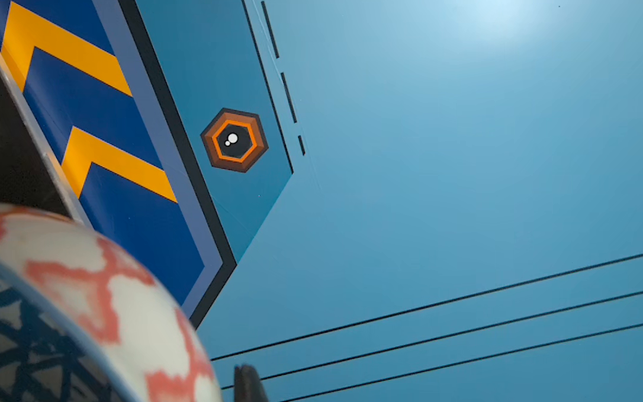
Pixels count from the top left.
How far off is point 505,132 from whoever took this picture in inches? Leave out the unit. -> 12.3
How far off is point 463,90 from whoever took this picture in inches? Leave out the unit. -> 11.5
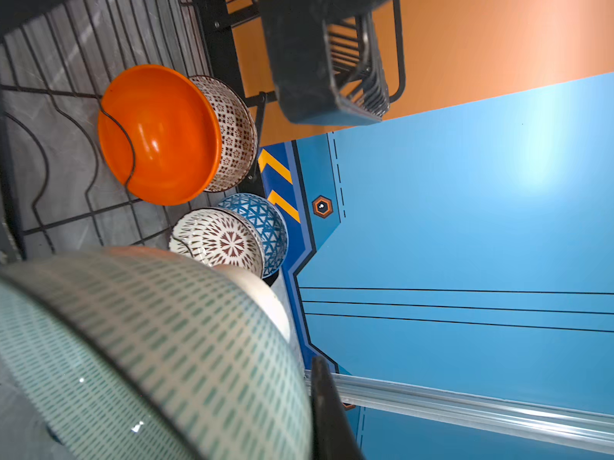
How far off is point 285,140 from whoever took this picture in inches? Leave out the unit. -> 20.2
How far off is point 44,39 from whoever took this picture in inches? Leave out the unit. -> 8.0
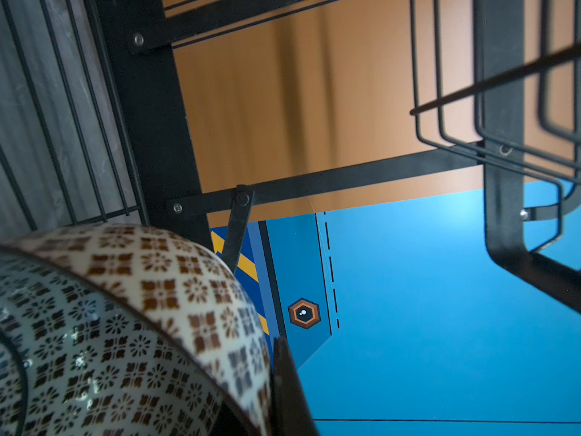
How far off is point 290,117 from whoever took this picture in inches? Leave out the unit. -> 10.8
How far off is point 185,180 from whoever took this picture in inches? Leave out the unit. -> 6.0
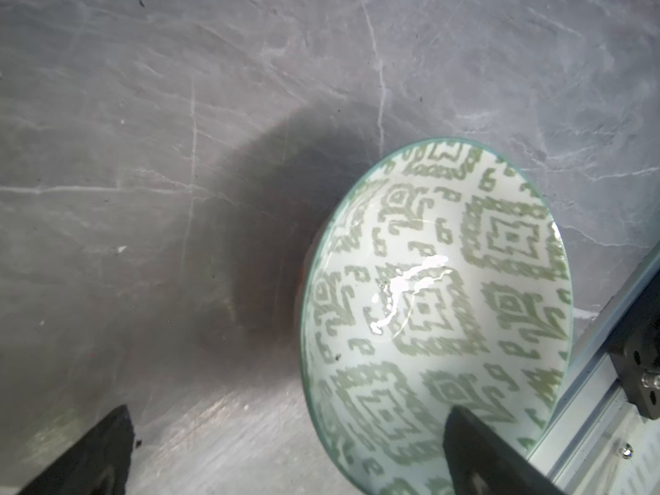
How far off is point 470,103 from whoever took this picture in inches? Leave out the unit. -> 7.8
How far off is point 576,245 from whoever took this picture in inches? Leave out the unit. -> 9.5
